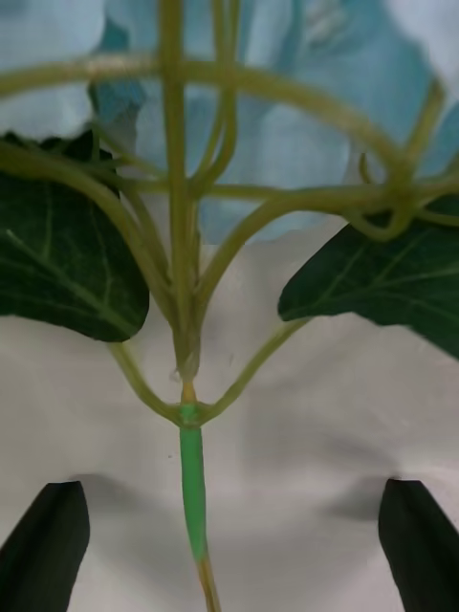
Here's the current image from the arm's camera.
| the point at 329,546 depth estimate (inches) | 4.1 |
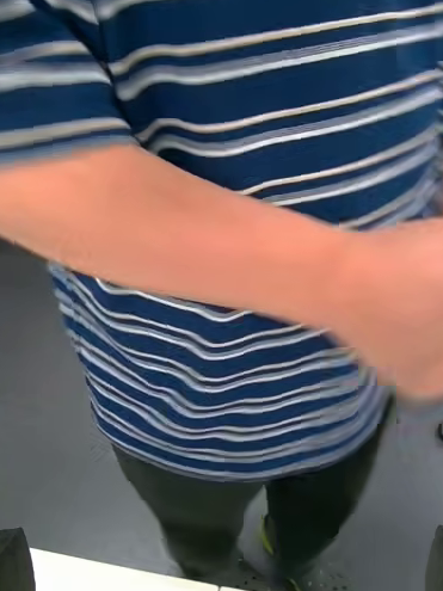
| the point at 265,16 depth estimate (inches) | 9.3 |
